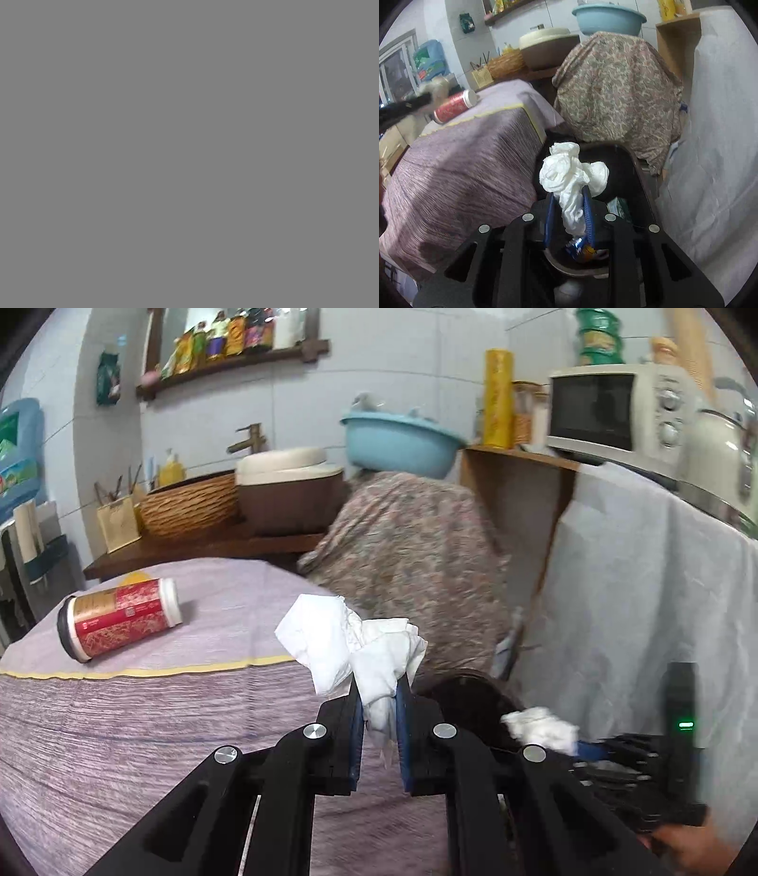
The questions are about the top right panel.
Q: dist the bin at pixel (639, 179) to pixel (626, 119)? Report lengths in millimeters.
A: Around 353 mm
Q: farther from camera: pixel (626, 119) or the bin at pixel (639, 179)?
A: Pixel (626, 119)
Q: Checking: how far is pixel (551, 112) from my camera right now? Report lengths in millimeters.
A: Around 339 mm
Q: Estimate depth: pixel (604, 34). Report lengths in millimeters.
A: Around 385 mm
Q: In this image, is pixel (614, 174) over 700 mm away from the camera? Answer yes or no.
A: No
